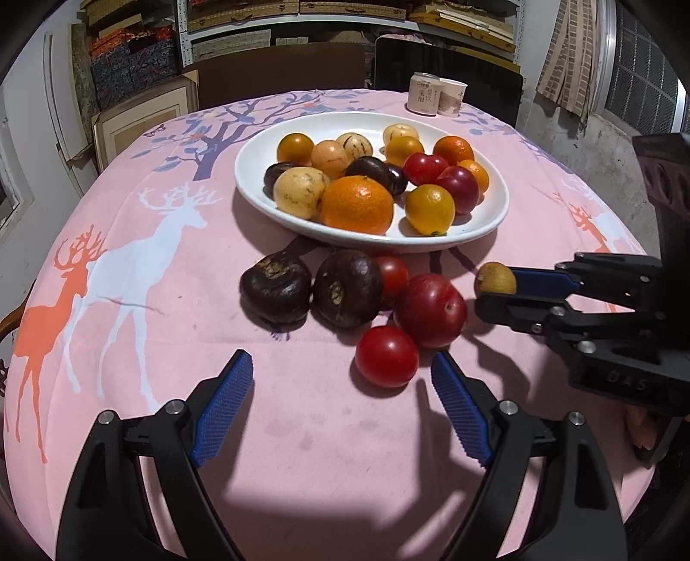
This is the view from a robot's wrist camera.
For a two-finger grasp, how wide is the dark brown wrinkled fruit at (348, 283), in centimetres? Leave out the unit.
3.7
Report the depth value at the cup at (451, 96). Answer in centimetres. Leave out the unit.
42.0
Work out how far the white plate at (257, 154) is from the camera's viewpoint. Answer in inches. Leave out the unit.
9.1
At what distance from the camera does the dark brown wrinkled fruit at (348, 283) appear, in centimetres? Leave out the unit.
13.1
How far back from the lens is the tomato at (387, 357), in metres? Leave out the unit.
0.115
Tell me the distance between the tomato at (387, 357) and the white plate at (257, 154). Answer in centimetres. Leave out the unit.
22.3
